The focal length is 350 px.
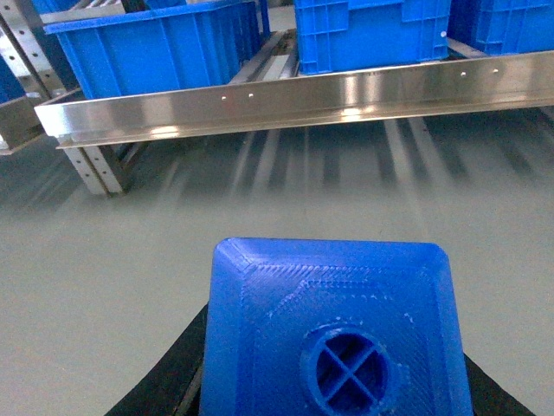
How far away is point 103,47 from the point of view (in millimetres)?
712

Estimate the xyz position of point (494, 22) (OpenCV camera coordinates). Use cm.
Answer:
(41.7, -38.7, 68.9)

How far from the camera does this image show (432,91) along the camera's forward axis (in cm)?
69.3

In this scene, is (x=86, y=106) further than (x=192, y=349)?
Yes

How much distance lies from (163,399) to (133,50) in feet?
2.652

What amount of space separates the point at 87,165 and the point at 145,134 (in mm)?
389

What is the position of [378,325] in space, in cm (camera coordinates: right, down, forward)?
(1.7, 1.9, 6.2)

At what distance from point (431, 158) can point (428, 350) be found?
1117 mm

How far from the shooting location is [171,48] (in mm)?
708

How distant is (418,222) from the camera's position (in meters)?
0.886

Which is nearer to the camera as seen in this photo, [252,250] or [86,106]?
[252,250]

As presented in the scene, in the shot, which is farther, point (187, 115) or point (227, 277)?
point (187, 115)

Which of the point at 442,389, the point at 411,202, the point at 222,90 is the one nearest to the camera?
the point at 442,389

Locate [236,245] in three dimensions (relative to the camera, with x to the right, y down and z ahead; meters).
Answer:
(-0.009, 0.006, 0.068)

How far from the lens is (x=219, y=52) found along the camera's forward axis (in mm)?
726

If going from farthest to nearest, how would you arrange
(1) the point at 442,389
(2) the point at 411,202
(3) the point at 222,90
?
(2) the point at 411,202 > (3) the point at 222,90 > (1) the point at 442,389

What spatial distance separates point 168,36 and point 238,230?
0.491 meters

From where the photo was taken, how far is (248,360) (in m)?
0.061

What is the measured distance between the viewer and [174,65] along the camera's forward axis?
72.6 cm

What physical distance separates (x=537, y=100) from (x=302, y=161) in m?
0.653

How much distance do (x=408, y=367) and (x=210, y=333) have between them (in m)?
0.036

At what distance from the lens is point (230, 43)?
793mm

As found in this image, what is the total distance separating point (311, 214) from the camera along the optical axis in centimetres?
96.8
